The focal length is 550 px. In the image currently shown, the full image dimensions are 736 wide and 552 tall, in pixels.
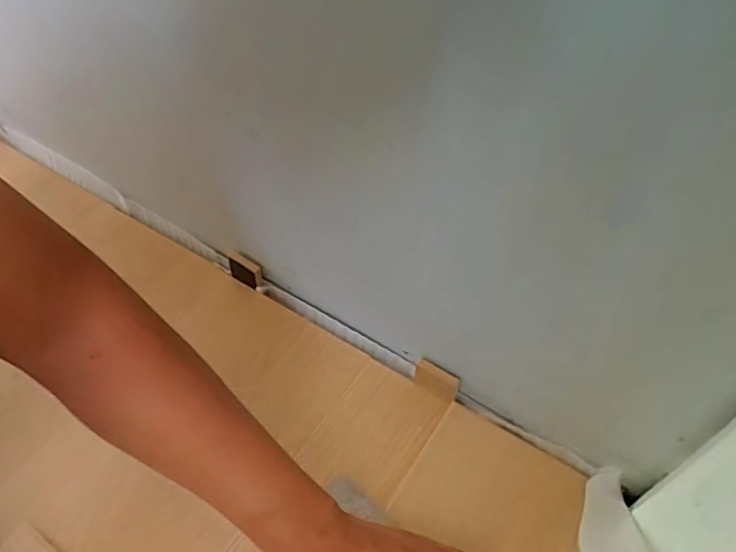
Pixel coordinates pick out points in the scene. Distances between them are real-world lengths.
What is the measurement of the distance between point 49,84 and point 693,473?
3.963 feet

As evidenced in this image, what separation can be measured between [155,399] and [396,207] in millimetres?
204

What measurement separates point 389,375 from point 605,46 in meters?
0.429

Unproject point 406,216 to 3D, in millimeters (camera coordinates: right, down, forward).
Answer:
(27, -42, 395)

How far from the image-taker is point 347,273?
502 mm

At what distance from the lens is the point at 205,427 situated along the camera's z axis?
13.85 inches

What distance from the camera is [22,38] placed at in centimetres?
105.2

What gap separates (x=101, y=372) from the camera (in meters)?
0.330

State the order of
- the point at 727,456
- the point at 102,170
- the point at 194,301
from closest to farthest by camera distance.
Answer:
the point at 727,456
the point at 194,301
the point at 102,170

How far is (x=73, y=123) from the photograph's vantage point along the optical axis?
1.090m

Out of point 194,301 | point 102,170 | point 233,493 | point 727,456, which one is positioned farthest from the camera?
point 102,170

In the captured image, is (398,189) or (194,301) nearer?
(398,189)

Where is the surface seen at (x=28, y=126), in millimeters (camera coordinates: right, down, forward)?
(-699, -308, 1115)

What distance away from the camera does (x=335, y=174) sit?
0.394 m

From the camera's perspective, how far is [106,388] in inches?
13.12

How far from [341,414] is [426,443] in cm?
9.0

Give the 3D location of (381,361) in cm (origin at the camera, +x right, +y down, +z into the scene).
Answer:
(1.4, 8.6, 54.8)

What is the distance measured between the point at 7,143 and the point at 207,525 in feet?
3.445

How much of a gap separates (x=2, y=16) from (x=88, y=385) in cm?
106.1

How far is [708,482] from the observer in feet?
1.078

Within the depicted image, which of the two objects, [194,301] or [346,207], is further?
[194,301]

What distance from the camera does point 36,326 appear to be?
32.2 cm

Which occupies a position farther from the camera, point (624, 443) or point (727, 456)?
point (624, 443)
